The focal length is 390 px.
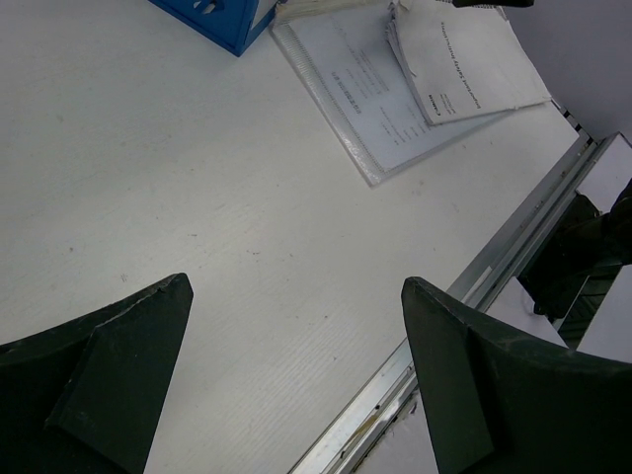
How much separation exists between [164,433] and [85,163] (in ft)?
0.75

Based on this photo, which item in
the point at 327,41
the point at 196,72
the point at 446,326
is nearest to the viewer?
the point at 446,326

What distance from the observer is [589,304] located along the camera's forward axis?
0.50m

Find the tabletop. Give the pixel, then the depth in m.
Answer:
[198, 197], 0.352 m

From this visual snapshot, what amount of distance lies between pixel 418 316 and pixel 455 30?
1.829 ft

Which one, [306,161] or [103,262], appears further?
[306,161]

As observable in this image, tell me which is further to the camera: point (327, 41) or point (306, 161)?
point (327, 41)

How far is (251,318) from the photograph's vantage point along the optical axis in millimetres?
335

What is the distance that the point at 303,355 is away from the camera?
1.121 feet

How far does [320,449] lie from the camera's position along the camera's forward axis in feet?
1.06

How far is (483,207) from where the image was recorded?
479mm

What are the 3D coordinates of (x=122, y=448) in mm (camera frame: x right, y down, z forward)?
(-48, 53, 99)

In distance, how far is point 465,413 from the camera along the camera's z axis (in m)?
0.09

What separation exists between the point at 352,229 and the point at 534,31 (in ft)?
1.69

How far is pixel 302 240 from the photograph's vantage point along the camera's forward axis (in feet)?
1.23

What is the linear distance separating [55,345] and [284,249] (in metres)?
0.29

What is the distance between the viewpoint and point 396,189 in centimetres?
43.9

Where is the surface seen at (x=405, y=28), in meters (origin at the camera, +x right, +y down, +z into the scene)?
(0.123, -0.271, 0.490)
